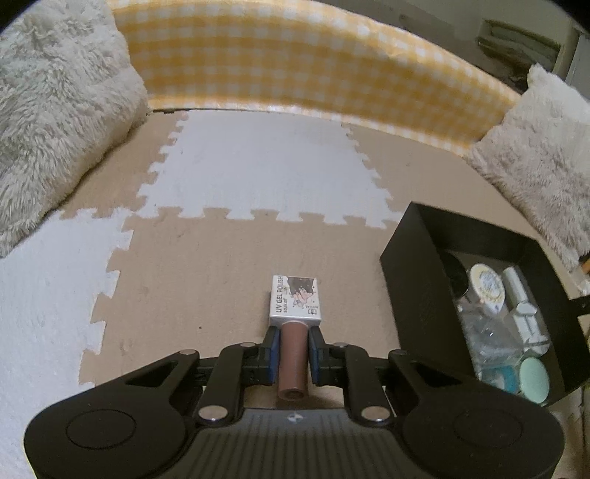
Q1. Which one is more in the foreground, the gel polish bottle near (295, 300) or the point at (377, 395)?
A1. The closer one is the point at (377, 395).

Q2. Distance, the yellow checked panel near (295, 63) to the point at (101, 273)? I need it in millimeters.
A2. They're about 414 millimeters apart.

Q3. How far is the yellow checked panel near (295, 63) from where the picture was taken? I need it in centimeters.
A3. Close to 35.8 centimeters.

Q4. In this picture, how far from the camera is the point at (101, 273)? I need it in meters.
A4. Estimated at 0.185 meters.

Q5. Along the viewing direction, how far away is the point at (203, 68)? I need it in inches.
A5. It's roughly 13.8 inches from the lens.

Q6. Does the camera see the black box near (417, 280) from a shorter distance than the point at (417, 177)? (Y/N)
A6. Y

